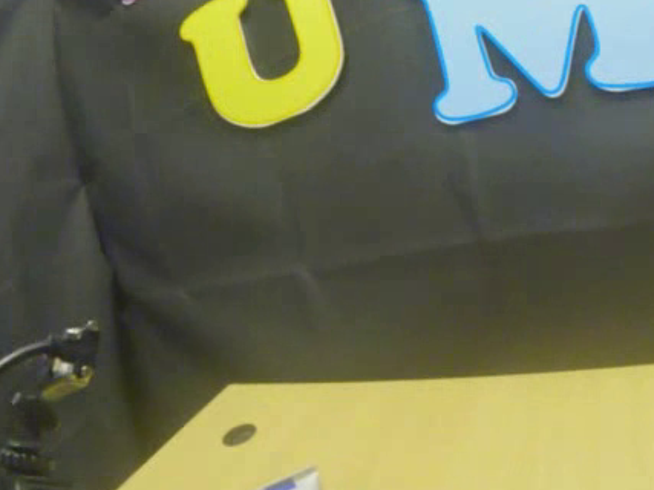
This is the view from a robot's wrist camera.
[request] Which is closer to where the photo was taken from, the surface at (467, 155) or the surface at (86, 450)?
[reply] surface at (467, 155)
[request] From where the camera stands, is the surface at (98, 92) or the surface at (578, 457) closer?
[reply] surface at (578, 457)
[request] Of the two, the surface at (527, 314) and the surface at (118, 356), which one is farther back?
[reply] surface at (118, 356)
